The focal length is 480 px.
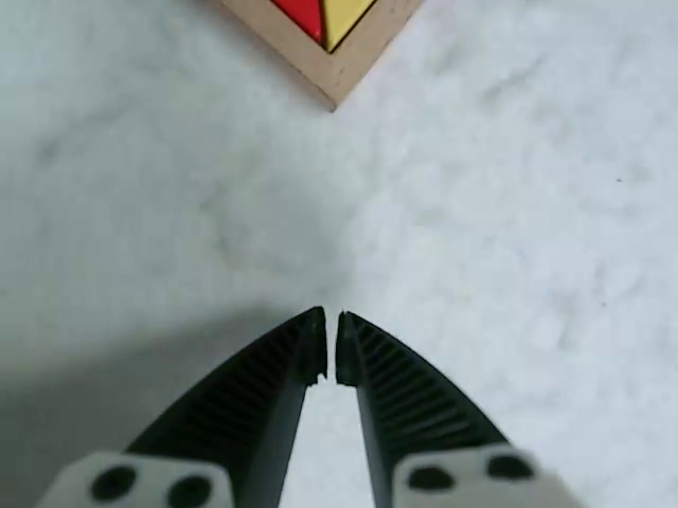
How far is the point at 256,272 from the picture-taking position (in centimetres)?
14.3

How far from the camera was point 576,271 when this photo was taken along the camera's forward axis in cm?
17.0

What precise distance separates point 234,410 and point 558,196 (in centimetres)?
13.3

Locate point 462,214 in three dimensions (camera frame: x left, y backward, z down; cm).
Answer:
(-4.3, -16.0, -1.1)

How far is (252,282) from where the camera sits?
0.14 m

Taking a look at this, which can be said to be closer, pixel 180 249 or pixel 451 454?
pixel 451 454

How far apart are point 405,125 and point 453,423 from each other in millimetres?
99

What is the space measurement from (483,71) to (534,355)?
0.10 m

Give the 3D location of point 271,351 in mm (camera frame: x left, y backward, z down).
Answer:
(14, -113, 25)

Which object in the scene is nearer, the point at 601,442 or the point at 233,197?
the point at 233,197

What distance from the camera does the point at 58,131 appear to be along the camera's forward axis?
0.430 feet

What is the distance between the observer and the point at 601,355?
17.2 centimetres

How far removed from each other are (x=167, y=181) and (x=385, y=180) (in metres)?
0.07

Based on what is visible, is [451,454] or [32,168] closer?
[451,454]

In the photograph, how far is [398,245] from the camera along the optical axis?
0.507 ft

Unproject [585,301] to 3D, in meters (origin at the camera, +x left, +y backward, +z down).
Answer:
(-0.089, -0.171, 0.019)

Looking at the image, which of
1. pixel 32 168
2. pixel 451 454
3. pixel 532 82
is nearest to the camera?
pixel 451 454

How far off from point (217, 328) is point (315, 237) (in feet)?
0.13

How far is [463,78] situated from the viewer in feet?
0.53

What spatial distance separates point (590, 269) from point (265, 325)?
116 mm

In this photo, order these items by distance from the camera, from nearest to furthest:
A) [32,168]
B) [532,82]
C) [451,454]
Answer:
[451,454] < [32,168] < [532,82]

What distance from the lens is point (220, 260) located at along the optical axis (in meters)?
0.14

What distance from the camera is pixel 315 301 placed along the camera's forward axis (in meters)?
0.15
